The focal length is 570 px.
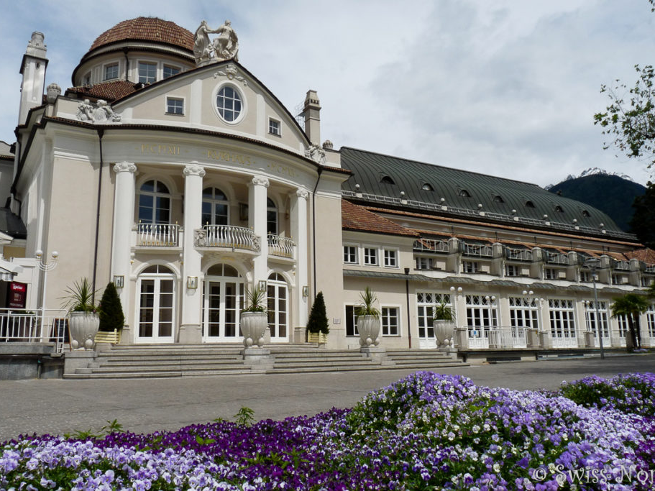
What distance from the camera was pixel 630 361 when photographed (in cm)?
2282

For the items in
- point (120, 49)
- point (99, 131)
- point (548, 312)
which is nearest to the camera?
point (99, 131)

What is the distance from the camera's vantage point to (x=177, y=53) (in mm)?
33732

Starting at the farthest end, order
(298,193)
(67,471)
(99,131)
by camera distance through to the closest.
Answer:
(298,193), (99,131), (67,471)

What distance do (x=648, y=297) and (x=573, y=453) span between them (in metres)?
47.9

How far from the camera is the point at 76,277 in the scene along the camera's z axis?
2151 centimetres

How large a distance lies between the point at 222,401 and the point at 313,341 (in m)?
15.0

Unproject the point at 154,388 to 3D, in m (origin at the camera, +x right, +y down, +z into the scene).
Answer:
(-3.90, 3.24, 12.93)

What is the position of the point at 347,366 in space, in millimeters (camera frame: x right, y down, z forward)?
(729, 4351, 20410)

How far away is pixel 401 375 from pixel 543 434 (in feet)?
43.7

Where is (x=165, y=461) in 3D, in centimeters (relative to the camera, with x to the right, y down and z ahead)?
(-106, 141, 372)

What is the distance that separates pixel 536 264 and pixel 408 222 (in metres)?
10.1

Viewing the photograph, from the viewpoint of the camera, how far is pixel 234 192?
87.4 ft

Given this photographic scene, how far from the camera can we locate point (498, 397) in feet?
16.9

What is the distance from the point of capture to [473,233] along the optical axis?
42116 millimetres

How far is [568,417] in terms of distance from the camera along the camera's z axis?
455cm

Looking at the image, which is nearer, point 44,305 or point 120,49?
point 44,305

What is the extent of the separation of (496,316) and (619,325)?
1354 centimetres

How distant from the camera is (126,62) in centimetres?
3349

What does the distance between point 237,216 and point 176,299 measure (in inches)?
215

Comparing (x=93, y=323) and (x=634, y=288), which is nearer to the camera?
(x=93, y=323)

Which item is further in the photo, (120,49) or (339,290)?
(120,49)

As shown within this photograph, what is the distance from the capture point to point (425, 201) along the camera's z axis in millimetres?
42610
